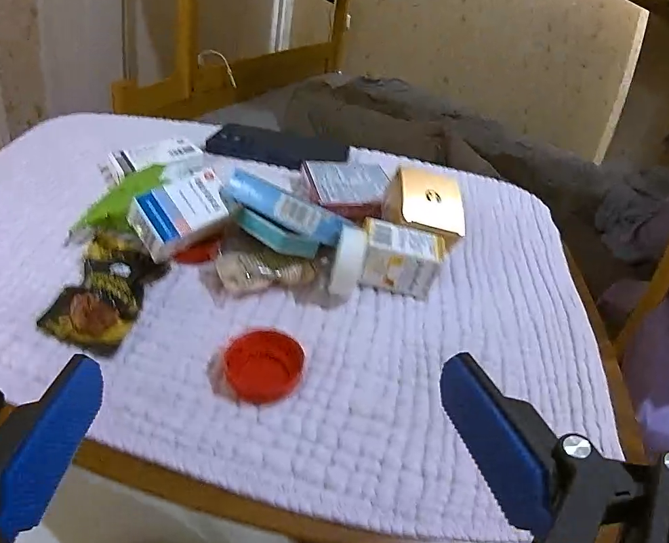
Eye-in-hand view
Comparing the red lid near 265,365 and the dark phone near 274,143, the smaller distance from the camera belongs to the red lid.
Comparing the spot at pixel 398,452 and the spot at pixel 57,181, the smaller distance from the camera belongs to the spot at pixel 398,452.
Comparing the spot at pixel 38,436 and the spot at pixel 291,44, the smaller distance from the camera belongs to the spot at pixel 38,436.
Comparing the spot at pixel 233,51 and the spot at pixel 621,226, the smaller distance from the camera belongs to the spot at pixel 621,226.
A string stretched from the dark phone near 274,143 to the red lid near 265,365 would measure 0.29 metres.
The distance from the camera to the spot at pixel 235,217 is 0.31 metres.
